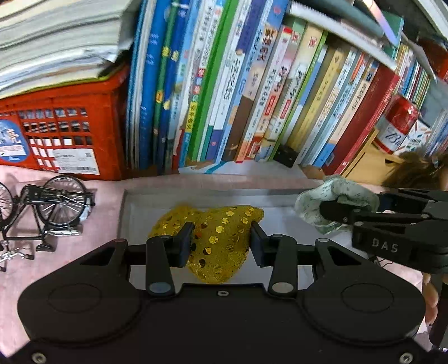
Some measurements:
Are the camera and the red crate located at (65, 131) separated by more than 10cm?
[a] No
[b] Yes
[b] Yes
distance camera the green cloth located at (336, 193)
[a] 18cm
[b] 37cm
[a] 18cm
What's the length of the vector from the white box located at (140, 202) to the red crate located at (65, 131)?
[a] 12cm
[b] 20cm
[a] 12cm
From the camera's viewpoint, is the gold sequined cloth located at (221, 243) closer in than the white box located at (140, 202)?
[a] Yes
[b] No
[a] Yes
